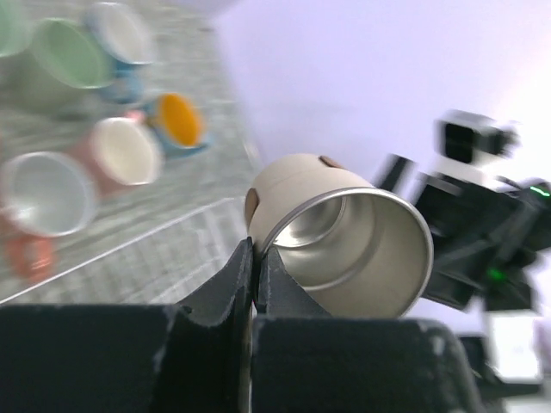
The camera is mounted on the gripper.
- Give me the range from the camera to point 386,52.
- 0.703 meters.
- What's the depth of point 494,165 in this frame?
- 0.299 meters.
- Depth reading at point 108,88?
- 0.464 meters.
